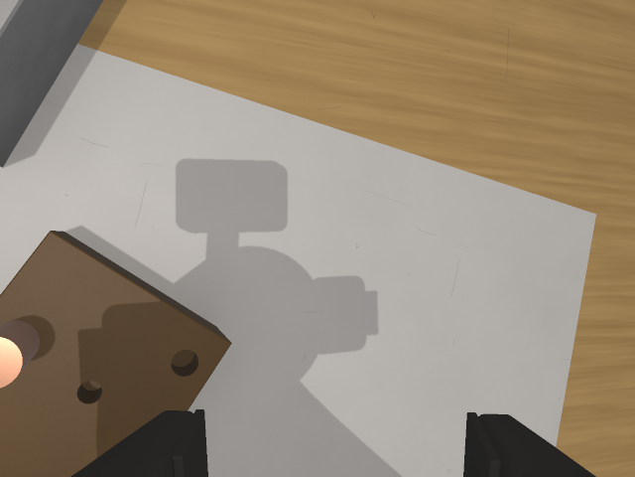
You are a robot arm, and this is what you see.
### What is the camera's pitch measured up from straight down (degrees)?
About 20 degrees

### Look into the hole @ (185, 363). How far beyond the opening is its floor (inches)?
About 0.7 in

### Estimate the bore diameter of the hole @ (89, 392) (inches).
About 0.4 in

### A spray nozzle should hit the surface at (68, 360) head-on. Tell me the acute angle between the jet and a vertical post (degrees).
About 0 degrees

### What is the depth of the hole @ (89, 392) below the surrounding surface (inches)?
About 0.7 in

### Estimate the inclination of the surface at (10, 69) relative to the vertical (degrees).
About 0 degrees

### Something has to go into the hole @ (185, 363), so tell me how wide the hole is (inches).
About 0.4 in

